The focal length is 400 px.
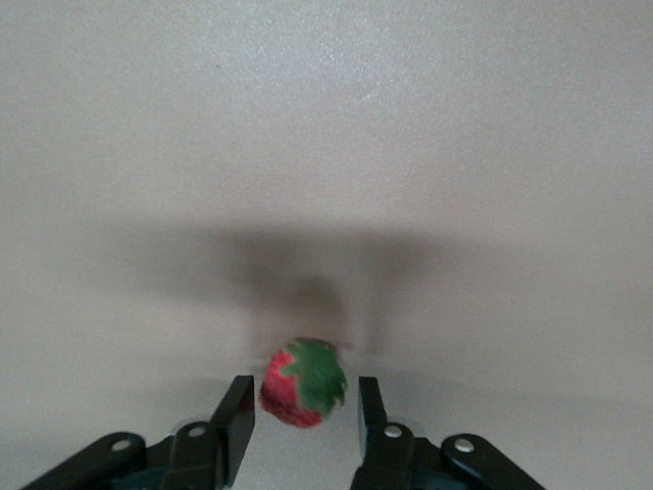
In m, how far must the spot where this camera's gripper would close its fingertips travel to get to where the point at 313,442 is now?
0.02

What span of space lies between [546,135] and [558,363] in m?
0.09

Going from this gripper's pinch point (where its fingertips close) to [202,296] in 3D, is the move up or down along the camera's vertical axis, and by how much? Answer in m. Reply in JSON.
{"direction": "up", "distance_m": 0.044}

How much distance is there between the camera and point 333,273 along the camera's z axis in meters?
0.15

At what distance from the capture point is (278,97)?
0.14 m

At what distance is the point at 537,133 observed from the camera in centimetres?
14.1

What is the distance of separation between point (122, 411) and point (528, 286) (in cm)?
17.5

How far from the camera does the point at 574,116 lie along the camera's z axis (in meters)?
0.14

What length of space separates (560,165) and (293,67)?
103 millimetres

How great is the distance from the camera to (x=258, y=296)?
15.4cm

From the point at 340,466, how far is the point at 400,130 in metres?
0.14

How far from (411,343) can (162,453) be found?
3.81 inches

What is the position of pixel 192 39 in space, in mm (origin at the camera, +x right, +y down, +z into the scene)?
(-46, -70, 131)

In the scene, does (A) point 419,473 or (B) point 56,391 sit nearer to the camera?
(A) point 419,473

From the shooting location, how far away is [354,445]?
172 millimetres

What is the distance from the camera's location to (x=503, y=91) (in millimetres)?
138

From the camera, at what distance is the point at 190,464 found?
3.71 inches

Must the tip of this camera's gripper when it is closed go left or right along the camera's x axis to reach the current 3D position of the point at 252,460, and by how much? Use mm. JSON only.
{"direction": "left", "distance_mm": 24}

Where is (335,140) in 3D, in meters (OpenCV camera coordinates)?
(0.002, -0.039, 0.141)

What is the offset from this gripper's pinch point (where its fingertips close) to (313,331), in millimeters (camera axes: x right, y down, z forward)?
(4, -30, -6)

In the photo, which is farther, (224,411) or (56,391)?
(56,391)

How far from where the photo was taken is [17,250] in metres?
0.15

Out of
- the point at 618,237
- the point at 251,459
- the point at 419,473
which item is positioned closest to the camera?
the point at 419,473

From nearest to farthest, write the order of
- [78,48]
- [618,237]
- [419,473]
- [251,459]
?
[419,473] < [78,48] < [618,237] < [251,459]

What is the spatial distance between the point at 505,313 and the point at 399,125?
86 millimetres

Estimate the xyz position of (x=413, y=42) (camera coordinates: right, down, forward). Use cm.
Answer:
(2.8, -7.0, 13.3)

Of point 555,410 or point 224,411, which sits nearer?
point 224,411
